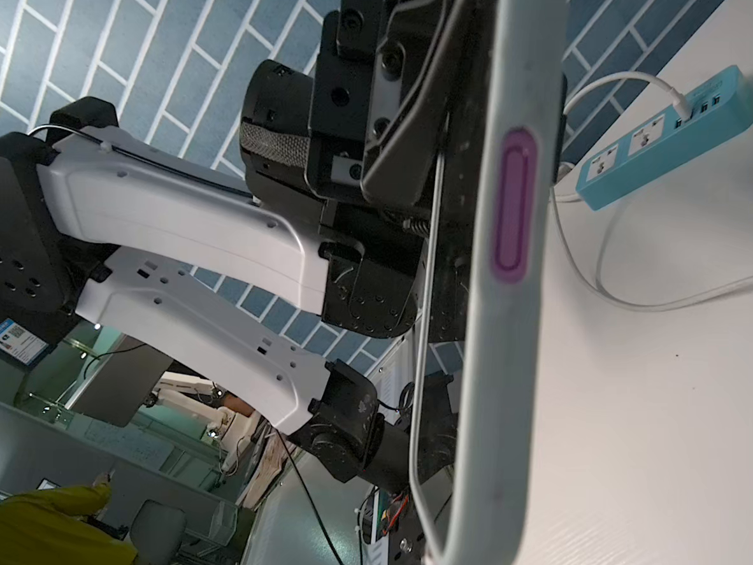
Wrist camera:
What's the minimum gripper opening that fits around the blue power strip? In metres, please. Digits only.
0.052

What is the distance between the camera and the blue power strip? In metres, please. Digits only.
0.382

